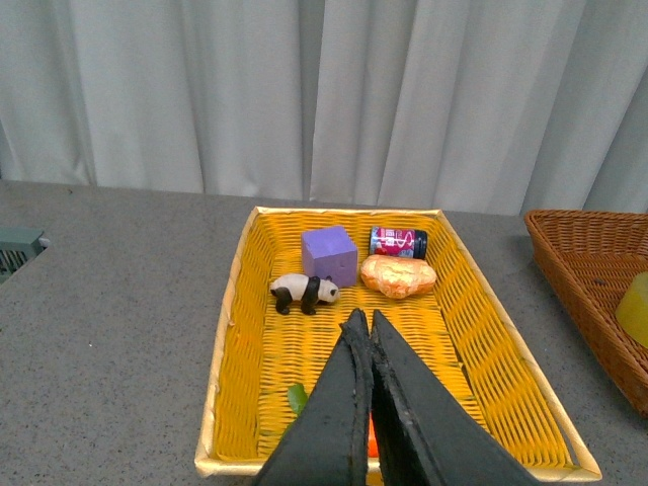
From the camera's viewpoint, is the point at (x=325, y=19) closer in than the point at (x=88, y=185)? (Y/N)
Answer:
Y
From the camera's viewpoint, is the point at (x=528, y=55) closer in than the point at (x=72, y=377)? (Y/N)
Answer:
N
From the camera's viewpoint, is the point at (x=311, y=369) closer in than the point at (x=359, y=443)? (Y/N)
Answer:
N
